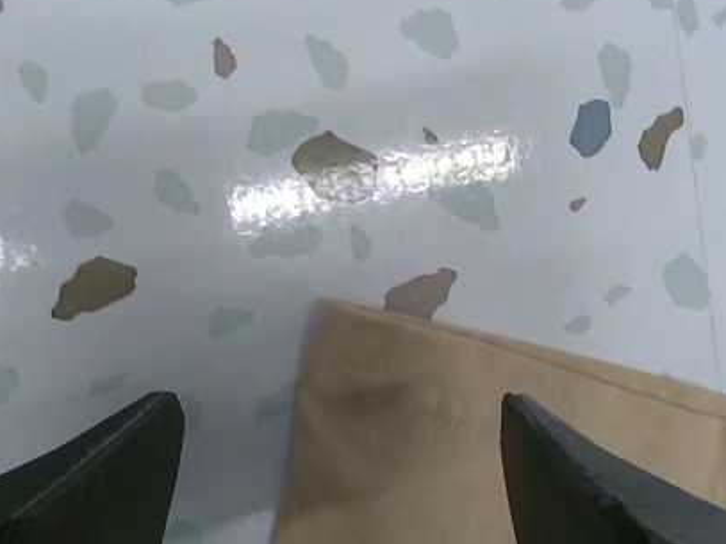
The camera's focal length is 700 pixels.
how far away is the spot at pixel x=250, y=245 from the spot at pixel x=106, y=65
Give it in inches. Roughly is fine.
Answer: 2 inches
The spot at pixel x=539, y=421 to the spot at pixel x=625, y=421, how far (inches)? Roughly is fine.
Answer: 3 inches
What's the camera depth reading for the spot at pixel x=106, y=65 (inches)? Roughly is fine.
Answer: 6 inches
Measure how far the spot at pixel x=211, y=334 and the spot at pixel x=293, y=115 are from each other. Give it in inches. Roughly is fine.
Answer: 2 inches
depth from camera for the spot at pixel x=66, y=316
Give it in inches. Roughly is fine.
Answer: 6 inches
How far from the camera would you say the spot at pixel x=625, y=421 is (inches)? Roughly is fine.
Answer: 8 inches
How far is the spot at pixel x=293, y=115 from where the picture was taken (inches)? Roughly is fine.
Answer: 6 inches
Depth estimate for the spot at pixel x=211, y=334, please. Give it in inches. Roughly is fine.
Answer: 6 inches
